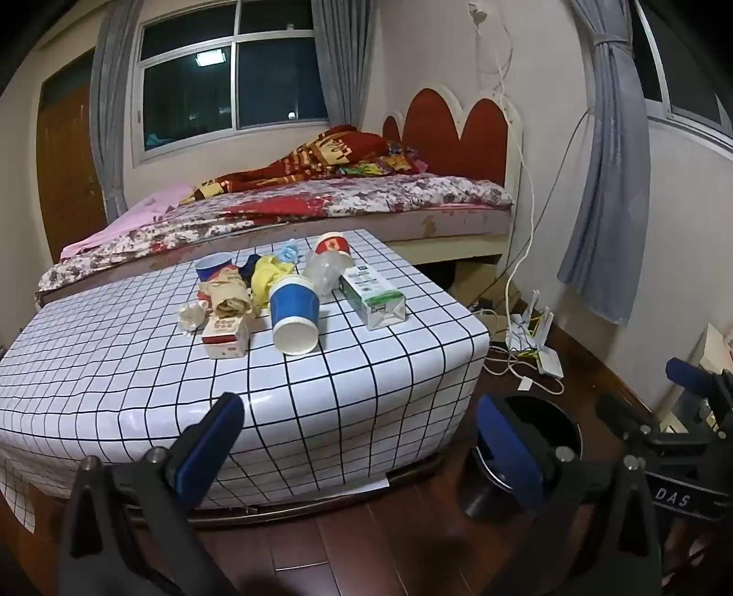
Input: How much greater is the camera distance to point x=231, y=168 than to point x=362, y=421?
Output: 1.460 meters.
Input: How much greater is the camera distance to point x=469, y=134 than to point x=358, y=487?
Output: 0.602 meters.
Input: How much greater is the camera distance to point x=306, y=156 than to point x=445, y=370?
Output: 1.247 meters.
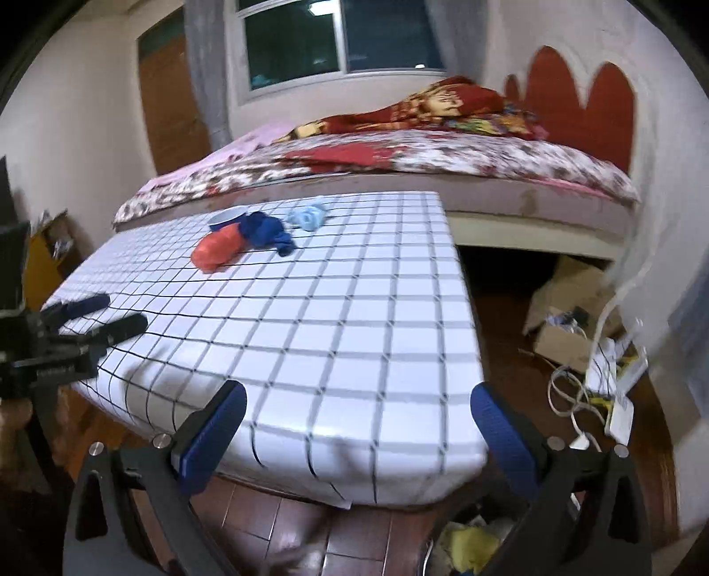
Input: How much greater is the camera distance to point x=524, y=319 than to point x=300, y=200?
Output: 0.222 meters.
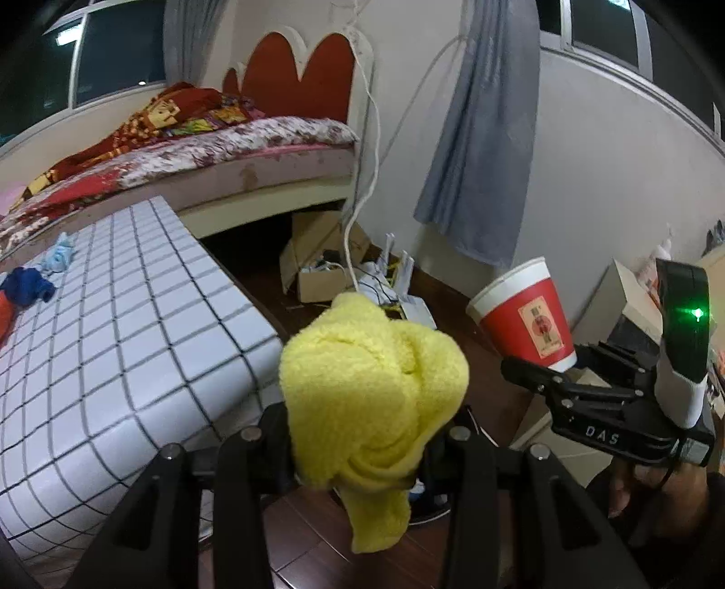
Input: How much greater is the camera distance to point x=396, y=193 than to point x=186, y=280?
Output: 0.698 meters.
